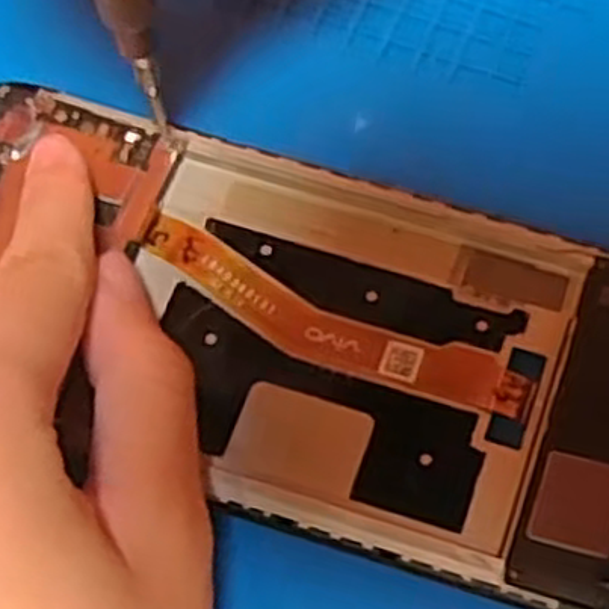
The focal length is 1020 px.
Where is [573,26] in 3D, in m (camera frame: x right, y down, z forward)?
(0.060, -0.061, 0.228)

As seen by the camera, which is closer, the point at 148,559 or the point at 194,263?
the point at 148,559

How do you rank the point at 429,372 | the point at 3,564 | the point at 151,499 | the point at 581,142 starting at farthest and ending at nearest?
the point at 581,142
the point at 429,372
the point at 151,499
the point at 3,564

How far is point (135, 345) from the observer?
0.177 metres

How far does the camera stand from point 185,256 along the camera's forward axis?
0.203 meters

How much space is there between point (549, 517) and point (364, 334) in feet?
0.162

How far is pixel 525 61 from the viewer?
0.737 feet

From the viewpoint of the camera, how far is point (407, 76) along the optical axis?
0.736 ft

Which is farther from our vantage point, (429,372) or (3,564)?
(429,372)

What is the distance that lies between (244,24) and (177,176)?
4.2cm

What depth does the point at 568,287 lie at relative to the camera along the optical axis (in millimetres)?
195

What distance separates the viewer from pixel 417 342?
0.633ft

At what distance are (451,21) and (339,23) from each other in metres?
0.025

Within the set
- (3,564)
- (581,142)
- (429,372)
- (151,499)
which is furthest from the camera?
(581,142)

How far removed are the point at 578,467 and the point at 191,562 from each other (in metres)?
0.069

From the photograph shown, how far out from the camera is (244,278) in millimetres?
200

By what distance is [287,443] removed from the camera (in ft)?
0.611

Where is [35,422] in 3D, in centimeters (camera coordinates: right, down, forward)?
(-3.7, 1.7, 14.5)

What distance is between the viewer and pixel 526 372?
189mm

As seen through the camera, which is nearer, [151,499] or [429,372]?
[151,499]

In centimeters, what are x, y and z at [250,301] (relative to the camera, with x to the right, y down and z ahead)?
(-1.0, 0.0, 19.8)

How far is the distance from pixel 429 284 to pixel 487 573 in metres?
0.058

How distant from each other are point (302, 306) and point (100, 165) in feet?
0.163
